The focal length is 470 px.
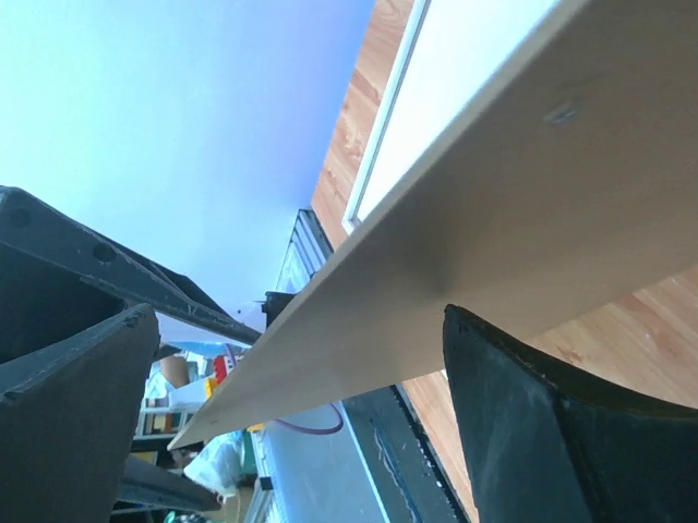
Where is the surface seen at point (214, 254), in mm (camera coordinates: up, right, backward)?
(15, -286, -974)

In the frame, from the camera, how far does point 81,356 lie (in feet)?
0.32

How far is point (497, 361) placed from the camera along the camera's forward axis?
103 mm

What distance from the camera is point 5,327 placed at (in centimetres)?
17.2

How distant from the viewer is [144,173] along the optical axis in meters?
0.82

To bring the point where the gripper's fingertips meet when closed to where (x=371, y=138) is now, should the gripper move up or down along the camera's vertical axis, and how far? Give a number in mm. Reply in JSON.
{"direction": "up", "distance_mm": 196}

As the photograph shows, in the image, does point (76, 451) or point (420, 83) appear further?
point (420, 83)

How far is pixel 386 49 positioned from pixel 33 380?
707 mm

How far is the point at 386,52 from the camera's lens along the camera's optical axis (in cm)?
69.2

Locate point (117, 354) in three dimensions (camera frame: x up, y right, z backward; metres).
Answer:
(-0.023, -0.058, -0.113)

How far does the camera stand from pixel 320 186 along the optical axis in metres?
0.89

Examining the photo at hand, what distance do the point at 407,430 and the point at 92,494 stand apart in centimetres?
51.0

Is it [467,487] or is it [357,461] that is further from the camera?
[357,461]

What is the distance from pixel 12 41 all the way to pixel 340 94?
52.1 cm

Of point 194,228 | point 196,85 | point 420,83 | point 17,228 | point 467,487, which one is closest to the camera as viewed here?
point 17,228

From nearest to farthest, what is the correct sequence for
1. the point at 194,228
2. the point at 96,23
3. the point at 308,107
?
the point at 96,23 → the point at 308,107 → the point at 194,228

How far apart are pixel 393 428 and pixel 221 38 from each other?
644mm

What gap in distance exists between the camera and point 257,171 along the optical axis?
894 millimetres

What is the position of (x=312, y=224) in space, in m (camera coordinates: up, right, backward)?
(0.072, -0.073, -0.913)

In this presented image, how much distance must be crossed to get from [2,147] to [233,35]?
422mm

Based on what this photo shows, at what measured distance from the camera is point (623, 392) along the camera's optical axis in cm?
8.3

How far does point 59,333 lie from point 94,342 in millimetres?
107

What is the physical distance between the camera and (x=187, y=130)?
2.636 feet

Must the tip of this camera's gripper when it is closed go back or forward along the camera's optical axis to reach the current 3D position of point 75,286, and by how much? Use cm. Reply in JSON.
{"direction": "forward", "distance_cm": 4.2}

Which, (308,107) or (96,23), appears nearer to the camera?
(96,23)

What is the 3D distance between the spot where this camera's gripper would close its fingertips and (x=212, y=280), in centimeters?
90.1

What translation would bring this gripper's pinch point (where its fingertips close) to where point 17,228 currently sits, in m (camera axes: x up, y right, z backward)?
(0.030, -0.108, -0.018)
